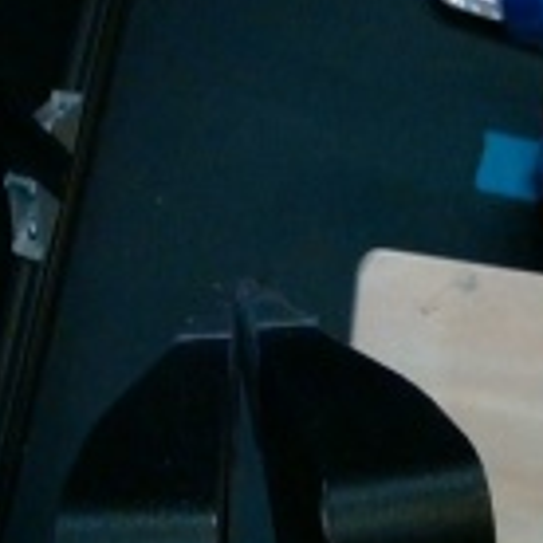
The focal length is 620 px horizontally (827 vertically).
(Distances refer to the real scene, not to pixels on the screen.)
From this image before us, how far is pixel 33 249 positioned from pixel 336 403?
0.280m

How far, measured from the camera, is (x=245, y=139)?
348 millimetres

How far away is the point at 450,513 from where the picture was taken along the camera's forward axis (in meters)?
0.075

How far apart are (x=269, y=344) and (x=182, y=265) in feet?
0.772

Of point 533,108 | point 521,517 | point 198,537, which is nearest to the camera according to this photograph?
point 198,537

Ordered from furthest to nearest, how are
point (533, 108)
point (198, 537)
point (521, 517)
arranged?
point (533, 108) > point (521, 517) > point (198, 537)

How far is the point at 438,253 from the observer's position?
12.61 inches

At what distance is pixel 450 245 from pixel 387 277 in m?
0.115

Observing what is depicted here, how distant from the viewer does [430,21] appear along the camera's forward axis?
13.54 inches

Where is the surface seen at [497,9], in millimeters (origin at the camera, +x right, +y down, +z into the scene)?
(123, -107, 336)

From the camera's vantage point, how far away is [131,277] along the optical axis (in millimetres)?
344

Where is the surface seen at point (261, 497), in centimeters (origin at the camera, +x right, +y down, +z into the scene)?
(-0.5, 8.4, 31.2)

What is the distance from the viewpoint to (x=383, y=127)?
33.7cm

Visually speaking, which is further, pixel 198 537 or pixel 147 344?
pixel 147 344

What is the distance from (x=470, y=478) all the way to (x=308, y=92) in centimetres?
28.8

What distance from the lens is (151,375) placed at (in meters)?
0.100

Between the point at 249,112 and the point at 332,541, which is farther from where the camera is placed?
the point at 249,112

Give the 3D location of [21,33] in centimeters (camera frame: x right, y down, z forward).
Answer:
(-13.5, -9.7, 31.8)

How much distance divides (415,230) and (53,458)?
0.702 ft

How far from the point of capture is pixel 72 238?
354mm

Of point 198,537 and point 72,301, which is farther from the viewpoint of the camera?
point 72,301

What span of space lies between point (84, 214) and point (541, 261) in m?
0.247

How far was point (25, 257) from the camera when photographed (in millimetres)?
334
